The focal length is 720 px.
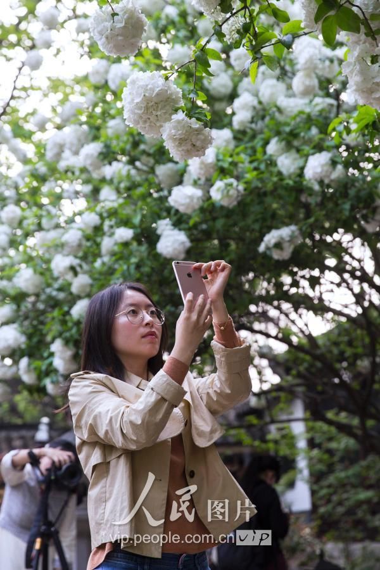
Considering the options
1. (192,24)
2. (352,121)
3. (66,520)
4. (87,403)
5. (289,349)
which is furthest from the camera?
(289,349)

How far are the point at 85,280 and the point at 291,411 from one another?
19.9 feet

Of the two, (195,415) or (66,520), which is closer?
(195,415)

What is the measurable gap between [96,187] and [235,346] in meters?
4.30

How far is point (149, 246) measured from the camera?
535 cm

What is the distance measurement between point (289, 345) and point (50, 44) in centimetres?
343

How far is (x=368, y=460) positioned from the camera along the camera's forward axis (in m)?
10.5

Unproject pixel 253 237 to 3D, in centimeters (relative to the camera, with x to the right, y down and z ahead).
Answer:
(47, -35, 529)

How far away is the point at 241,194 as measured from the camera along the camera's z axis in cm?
484

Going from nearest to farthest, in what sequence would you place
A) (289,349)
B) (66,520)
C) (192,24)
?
1. (66,520)
2. (192,24)
3. (289,349)

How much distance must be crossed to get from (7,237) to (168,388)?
506 centimetres

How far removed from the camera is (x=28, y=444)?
41.5ft

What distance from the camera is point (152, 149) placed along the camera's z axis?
5.29 m

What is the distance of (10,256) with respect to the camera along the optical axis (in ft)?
22.6

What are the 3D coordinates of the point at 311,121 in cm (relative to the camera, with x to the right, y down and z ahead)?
(82, -110, 483)

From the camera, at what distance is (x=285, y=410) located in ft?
34.2

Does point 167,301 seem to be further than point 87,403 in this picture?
Yes

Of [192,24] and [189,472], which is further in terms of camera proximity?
[192,24]

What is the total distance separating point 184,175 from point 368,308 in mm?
2352

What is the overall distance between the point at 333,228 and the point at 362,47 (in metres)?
2.94

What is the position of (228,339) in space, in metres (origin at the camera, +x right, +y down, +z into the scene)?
(0.12, 0.17, 2.18)

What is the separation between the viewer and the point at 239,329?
6.05 m

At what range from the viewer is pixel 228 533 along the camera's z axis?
209cm
